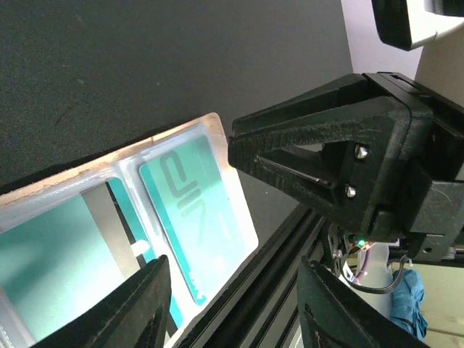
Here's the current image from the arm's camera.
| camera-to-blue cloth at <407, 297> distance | 66.5 cm |
